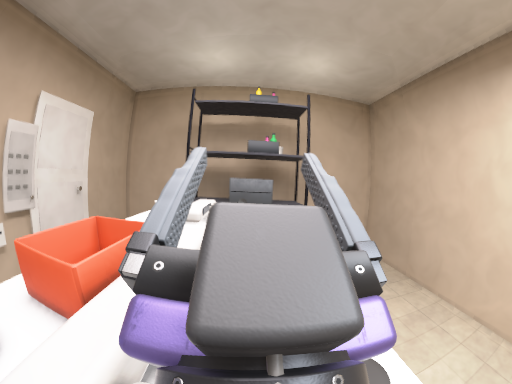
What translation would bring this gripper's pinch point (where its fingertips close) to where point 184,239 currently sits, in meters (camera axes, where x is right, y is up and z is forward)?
(-0.184, -0.151, 0.320)

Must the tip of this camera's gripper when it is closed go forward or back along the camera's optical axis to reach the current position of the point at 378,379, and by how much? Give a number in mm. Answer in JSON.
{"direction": "back", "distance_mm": 101}

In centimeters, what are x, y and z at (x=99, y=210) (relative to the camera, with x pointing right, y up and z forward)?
(-219.1, -25.9, 220.5)

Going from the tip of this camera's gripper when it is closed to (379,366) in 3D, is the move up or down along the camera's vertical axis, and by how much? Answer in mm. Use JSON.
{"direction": "down", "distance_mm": 140}

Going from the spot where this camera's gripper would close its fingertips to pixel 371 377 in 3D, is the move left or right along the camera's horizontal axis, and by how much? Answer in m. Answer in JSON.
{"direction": "right", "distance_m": 0.071}

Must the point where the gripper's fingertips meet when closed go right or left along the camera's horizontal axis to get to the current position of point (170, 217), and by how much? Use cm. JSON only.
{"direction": "left", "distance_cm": 4.0}

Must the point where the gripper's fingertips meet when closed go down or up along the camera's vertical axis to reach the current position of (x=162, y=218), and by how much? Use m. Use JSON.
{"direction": "down", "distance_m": 0.041}

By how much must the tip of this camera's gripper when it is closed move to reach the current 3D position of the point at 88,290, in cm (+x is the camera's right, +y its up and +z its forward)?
(-24.5, -17.3, 3.0)

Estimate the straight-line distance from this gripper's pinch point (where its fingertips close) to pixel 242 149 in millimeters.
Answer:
2893

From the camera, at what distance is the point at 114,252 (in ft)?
0.92

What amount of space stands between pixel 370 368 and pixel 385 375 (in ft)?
0.04

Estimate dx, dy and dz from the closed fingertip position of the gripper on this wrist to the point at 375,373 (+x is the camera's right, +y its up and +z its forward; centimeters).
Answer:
(7.5, -14.0, -9.5)

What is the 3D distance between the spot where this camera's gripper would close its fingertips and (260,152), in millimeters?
2116

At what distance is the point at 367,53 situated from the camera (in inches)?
63.54

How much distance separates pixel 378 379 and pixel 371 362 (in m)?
0.02

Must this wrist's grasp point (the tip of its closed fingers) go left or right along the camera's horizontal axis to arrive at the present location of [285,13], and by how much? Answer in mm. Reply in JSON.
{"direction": "right", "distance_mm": 259}

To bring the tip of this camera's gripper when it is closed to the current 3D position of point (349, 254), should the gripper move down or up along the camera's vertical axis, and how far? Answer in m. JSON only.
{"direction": "down", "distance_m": 0.051}

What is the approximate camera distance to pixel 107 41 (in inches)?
52.03

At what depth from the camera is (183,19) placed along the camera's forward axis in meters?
1.29
